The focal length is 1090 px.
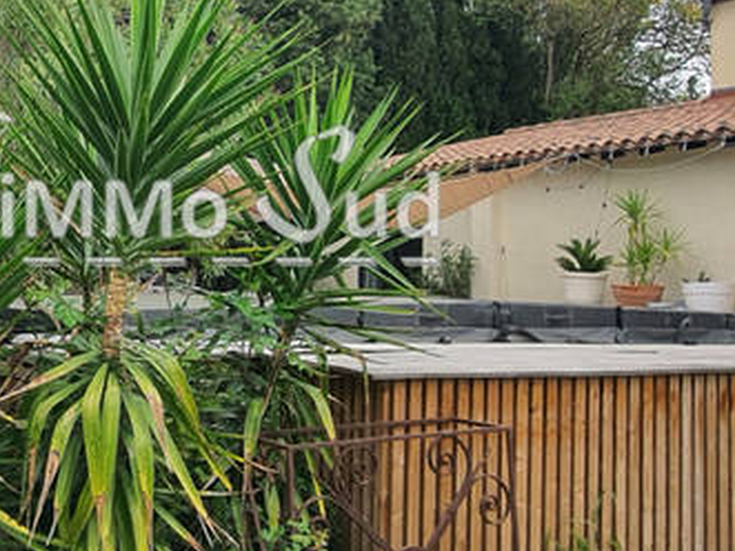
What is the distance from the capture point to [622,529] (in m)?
6.63

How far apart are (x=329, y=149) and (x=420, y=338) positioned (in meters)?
5.61

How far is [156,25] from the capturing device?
455 cm

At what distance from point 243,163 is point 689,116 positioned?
13947mm

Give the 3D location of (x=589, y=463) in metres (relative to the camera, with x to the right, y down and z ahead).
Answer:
(1.13, 1.01, 6.43)

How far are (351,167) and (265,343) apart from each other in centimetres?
89

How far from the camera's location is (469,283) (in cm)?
2080

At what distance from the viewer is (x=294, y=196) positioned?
16.7 ft

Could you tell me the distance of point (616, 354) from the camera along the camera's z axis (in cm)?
785

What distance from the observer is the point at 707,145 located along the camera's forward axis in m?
16.1

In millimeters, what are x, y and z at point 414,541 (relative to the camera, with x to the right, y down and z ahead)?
(178, 1317, 5718)

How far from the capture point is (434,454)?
575 cm

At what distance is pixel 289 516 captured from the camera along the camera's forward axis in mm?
5153

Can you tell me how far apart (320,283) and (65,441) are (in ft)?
4.92

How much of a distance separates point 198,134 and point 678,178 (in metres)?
13.1

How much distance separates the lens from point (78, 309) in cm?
483

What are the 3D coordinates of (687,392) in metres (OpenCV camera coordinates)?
(1.74, 0.65, 6.84)
